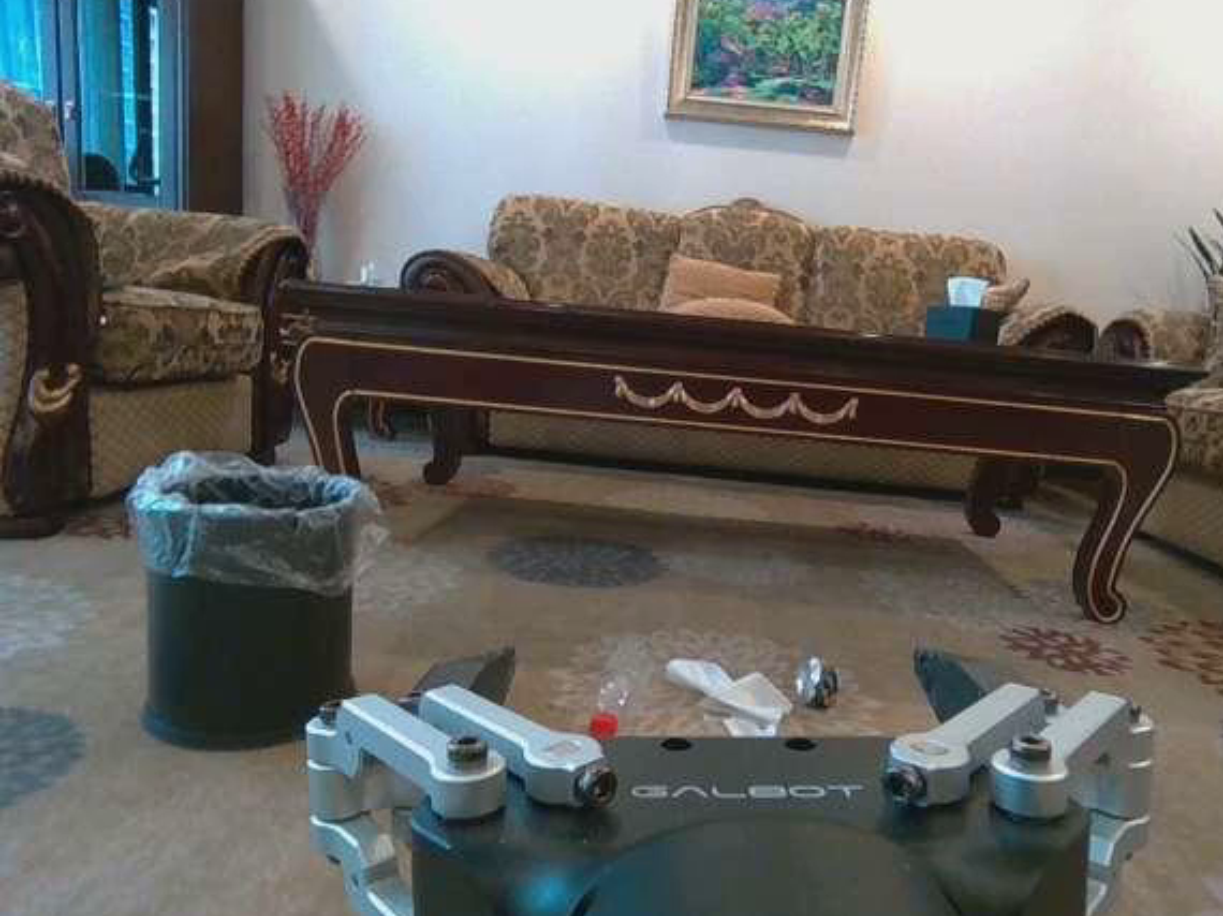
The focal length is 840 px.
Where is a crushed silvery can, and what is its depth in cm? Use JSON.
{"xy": [818, 681], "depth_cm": 112.6}
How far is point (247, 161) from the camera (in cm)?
363.9
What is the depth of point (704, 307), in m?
2.836
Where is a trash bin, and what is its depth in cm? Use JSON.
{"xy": [254, 550], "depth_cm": 87.1}
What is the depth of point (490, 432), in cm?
282.9
